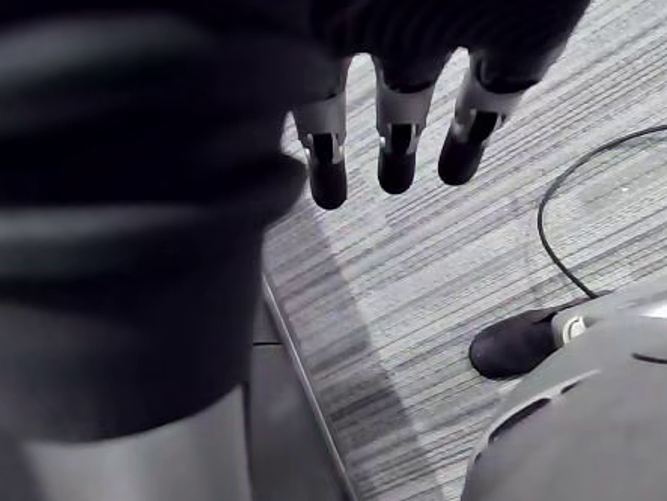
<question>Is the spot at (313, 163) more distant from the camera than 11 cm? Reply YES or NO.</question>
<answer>YES</answer>
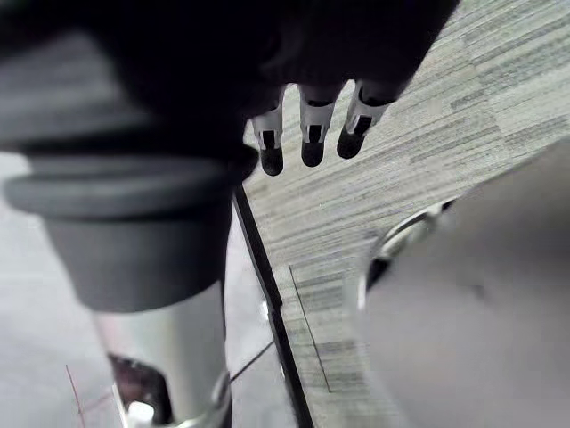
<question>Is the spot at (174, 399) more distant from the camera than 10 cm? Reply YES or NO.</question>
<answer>NO</answer>
